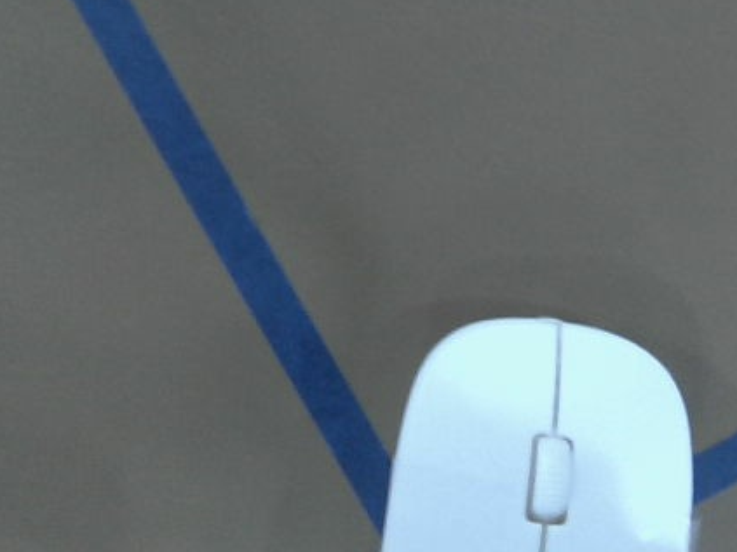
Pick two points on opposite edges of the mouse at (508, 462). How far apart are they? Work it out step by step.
Actual size: about 5.5 cm
Opposite edges: (394, 462), (690, 462)
Size in the image = 690 - 394 = 296 px
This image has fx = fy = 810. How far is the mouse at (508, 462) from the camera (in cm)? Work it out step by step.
Depth = focal length * actual size / size in the image = 810 * 5.5 / 296 = 15.1 cm
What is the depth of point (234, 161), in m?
0.167
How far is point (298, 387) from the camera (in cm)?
17.1
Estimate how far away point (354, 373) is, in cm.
17.2
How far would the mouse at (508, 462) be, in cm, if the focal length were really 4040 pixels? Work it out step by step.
Depth = focal length * actual size / size in the image = 4040 * 5.5 / 296 = 75.1 cm
